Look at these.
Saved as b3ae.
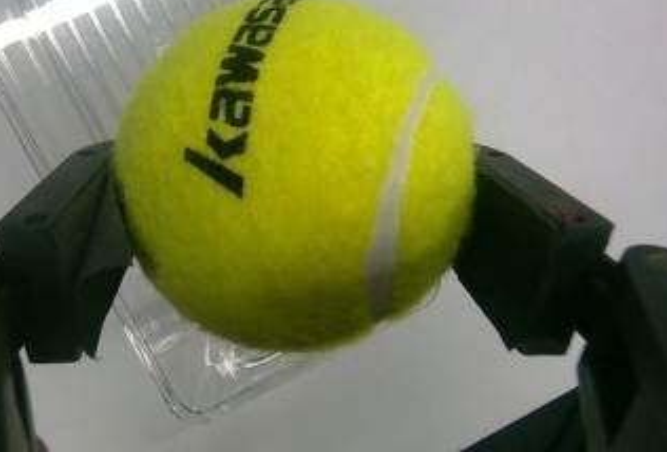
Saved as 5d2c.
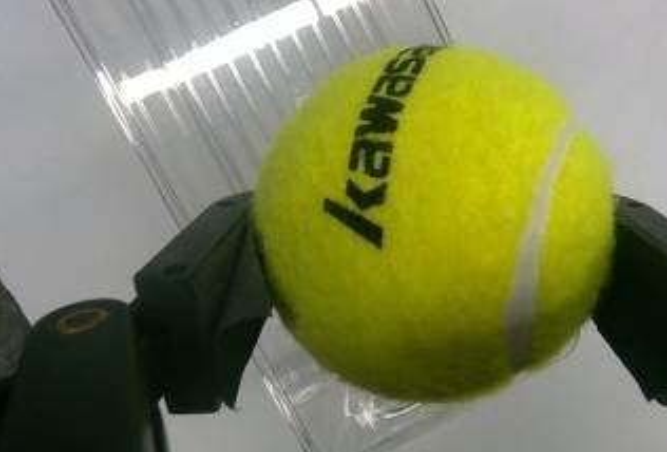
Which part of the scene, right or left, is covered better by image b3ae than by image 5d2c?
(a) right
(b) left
(a)
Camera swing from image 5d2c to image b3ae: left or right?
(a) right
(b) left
(a)
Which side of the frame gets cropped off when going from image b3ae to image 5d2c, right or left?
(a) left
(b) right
(b)
